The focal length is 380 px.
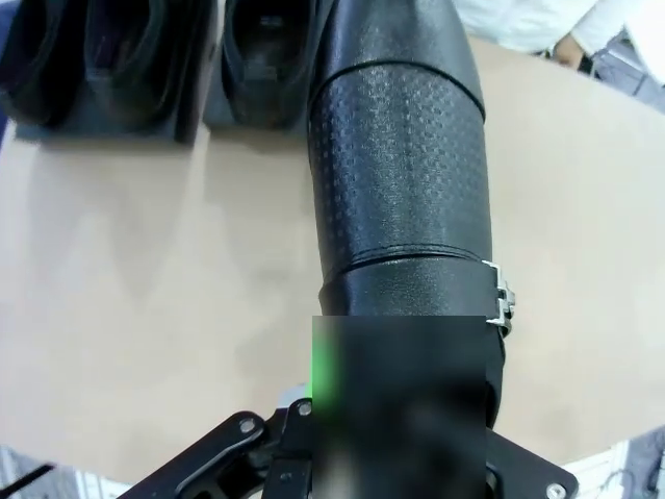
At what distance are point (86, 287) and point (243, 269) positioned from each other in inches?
7.15

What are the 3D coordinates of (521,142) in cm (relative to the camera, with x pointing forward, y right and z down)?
(44.9, 25.3, -14.4)

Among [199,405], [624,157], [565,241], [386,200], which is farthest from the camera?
[624,157]

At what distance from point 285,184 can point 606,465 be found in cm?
81.1

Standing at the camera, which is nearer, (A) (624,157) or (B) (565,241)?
(B) (565,241)

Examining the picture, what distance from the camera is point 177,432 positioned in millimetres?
345

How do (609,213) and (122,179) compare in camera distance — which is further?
(609,213)

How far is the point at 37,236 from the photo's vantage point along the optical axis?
35.3 cm

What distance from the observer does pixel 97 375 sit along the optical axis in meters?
0.34

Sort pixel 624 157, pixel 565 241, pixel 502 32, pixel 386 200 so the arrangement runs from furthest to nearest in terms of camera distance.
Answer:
pixel 502 32
pixel 624 157
pixel 565 241
pixel 386 200

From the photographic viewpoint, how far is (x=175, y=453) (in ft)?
1.12

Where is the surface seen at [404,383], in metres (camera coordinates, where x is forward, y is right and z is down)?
(0.094, 0.019, 0.035)

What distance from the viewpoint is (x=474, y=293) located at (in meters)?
0.11

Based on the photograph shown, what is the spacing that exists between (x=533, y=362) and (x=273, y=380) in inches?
12.22

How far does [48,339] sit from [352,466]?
421mm

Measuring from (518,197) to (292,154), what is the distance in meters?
0.28

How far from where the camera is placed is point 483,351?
9.9 centimetres

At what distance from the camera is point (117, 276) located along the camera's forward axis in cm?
36.2

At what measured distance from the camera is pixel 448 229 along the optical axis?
4.42 inches

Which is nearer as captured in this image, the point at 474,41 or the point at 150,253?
the point at 150,253

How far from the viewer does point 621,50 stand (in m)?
1.63

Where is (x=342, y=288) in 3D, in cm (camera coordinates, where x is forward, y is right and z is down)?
(11.5, 0.3, 1.2)

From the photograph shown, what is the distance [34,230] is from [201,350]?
0.26 meters
